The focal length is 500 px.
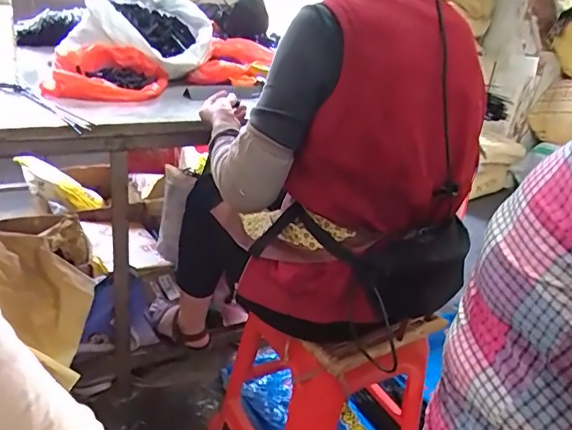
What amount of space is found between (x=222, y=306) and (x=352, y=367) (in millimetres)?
857

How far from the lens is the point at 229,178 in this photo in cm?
78.0

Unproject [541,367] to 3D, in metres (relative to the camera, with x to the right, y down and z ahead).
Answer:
(0.238, 0.142, 0.466)

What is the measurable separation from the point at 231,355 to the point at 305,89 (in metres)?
1.01

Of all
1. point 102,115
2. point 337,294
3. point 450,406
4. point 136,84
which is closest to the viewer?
point 450,406

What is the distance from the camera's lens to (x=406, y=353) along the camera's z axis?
99.7 cm

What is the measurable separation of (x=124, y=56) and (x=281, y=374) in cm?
94.1

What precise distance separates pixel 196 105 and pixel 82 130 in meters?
0.33

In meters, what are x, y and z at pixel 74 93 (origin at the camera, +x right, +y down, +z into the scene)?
(-0.469, -0.270, 1.111)

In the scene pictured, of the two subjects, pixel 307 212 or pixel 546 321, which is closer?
pixel 546 321

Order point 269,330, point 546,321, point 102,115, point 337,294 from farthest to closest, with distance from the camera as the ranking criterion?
point 102,115 → point 269,330 → point 337,294 → point 546,321

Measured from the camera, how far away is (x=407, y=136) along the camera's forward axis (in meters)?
0.74

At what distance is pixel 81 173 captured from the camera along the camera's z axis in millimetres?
1925

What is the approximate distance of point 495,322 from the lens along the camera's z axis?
50.8 centimetres

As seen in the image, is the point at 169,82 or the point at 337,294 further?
the point at 169,82

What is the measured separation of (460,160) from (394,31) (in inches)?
17.29

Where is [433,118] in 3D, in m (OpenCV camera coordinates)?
(0.206, -0.134, 0.698)

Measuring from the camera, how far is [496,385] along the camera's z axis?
0.49m

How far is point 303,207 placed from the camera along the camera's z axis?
806 mm

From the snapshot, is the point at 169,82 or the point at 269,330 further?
the point at 169,82

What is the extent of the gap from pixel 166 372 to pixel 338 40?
42.71 inches

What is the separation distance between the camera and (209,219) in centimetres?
111.1

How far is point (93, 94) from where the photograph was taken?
1108mm
